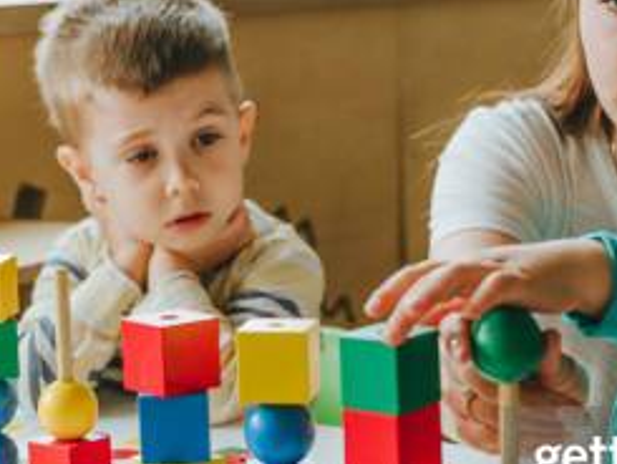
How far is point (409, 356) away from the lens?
42.3 inches

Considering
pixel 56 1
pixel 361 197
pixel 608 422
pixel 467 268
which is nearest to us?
pixel 467 268

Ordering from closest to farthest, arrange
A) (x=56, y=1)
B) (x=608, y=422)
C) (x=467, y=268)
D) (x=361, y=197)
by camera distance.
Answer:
(x=467, y=268)
(x=608, y=422)
(x=56, y=1)
(x=361, y=197)

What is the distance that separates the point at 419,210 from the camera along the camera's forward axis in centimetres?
301

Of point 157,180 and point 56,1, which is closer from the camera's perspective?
point 157,180

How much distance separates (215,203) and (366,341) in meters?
0.73

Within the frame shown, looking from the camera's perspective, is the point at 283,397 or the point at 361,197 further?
the point at 361,197

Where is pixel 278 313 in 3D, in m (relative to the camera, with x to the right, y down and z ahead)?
(-0.03, 0.08, 1.78)

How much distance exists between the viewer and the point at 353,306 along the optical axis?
2.92 m

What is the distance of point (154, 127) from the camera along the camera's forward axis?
180 cm

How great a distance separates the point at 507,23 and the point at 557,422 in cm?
176

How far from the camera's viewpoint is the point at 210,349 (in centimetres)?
119

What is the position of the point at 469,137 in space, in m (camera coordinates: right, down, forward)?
(0.16, -0.10, 1.82)

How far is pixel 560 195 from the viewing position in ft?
5.87

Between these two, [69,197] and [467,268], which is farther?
[69,197]

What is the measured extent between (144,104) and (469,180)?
0.33 m

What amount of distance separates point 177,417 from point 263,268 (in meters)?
0.65

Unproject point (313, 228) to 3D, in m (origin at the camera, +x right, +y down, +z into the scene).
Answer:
(0.01, -0.01, 2.83)

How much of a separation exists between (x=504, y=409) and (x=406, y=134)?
196cm

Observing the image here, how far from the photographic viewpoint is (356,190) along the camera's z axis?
2923mm

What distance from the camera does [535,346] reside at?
1036 mm

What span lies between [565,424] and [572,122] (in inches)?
15.2

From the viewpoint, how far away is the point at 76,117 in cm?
187
